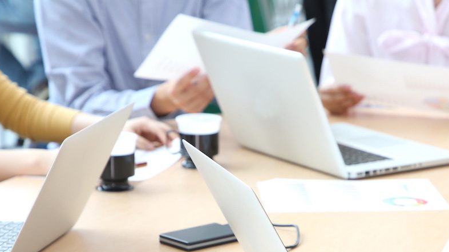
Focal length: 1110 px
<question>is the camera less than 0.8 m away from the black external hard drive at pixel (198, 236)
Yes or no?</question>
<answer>no</answer>
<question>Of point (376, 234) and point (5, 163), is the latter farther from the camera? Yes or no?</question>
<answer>yes</answer>
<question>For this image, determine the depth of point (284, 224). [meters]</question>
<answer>1.45 m</answer>
